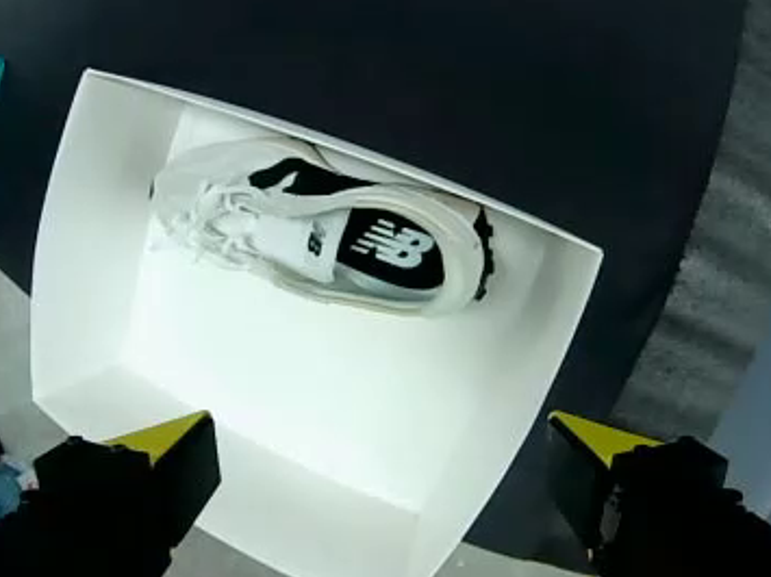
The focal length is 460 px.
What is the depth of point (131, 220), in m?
0.401
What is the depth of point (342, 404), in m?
0.404
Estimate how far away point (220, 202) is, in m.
0.325
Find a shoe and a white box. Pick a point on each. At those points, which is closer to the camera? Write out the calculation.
Shoe: pixel (259, 204), depth ≈ 31.6 cm
White box: pixel (374, 430), depth ≈ 40.0 cm
Compare the depths: 31.6 < 40.0
Answer: shoe
